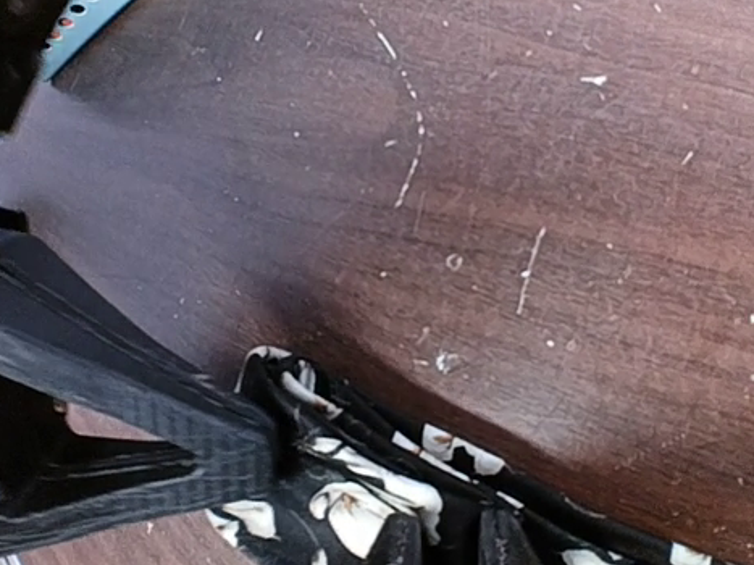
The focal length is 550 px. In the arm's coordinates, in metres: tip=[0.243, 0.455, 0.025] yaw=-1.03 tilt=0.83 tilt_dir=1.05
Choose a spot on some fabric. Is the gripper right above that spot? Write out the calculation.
Fabric: pixel (360, 464)
Where the gripper would land: (450, 536)
Offset right in the picture ≈ -0.015 m
Offset up in the picture ≈ 0.015 m
Picture right, in the arm's axes = (cos(yaw), sin(yaw)) = (cos(-1.03), sin(-1.03)) = (0.515, -0.857)
Picture up, in the arm's axes = (-sin(yaw), cos(yaw)) = (0.857, 0.515)
Move = offset right × picture right + offset up × picture up = -0.015 × (0.515, -0.857) + 0.015 × (0.857, 0.515) = (0.005, 0.021) m
New position = tip + move = (0.243, 0.455) + (0.005, 0.021) = (0.248, 0.476) m
Length of the move = √(0.005² + 0.021²) = 0.022 m
Lined up (within 0.02 m)? 0.022 ≥ 0.02, so no
